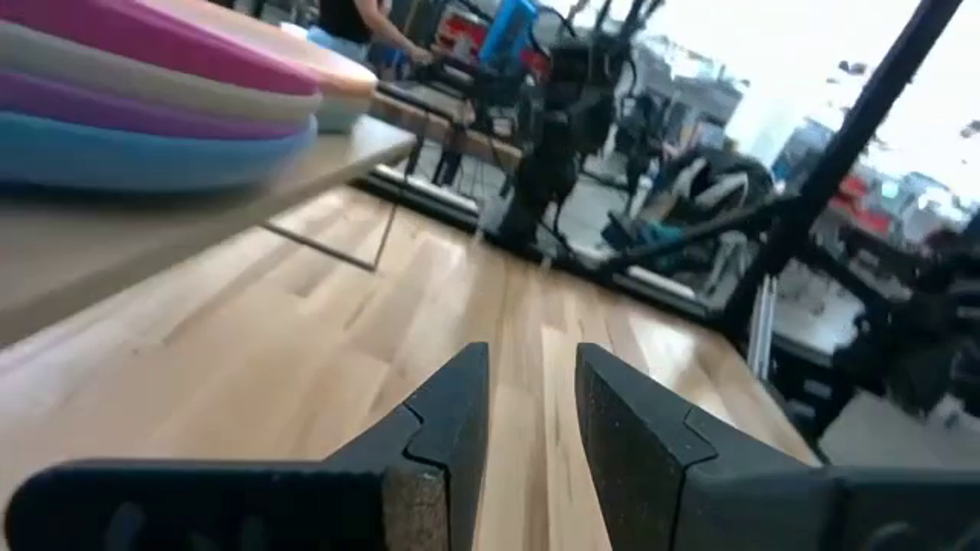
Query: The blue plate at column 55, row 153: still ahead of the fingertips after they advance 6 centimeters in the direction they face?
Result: No.
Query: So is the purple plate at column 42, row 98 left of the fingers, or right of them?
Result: Left.
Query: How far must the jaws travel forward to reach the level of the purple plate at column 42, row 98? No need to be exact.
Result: 3 centimeters.
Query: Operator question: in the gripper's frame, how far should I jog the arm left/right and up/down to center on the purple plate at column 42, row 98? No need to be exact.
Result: 12 centimeters to the left / 6 centimeters up.
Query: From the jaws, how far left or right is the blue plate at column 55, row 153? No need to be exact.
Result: 13 centimeters to the left.
